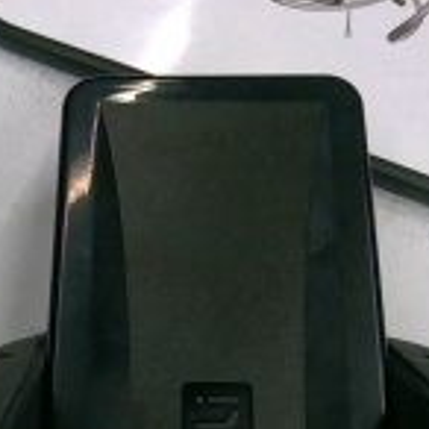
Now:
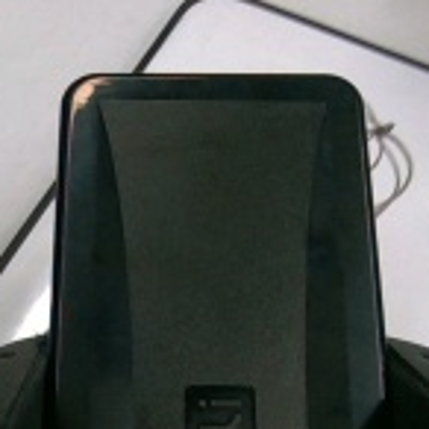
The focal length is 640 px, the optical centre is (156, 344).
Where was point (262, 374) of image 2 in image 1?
moved
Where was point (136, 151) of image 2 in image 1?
moved
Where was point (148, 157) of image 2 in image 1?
moved
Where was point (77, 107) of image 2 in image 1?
moved
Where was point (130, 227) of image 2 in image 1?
moved
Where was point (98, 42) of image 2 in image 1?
out of view
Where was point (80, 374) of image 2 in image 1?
on the gripper
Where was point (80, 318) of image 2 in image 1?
on the gripper
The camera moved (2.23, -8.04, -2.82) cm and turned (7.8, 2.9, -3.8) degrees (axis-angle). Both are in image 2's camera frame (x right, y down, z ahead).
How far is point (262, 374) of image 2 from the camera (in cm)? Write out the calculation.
Match in image 1: it moved, so can't triangulate
Depth ≈ 8.1 cm
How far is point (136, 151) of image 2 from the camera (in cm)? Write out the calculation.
Match in image 1: it moved, so can't triangulate
Depth ≈ 8.8 cm
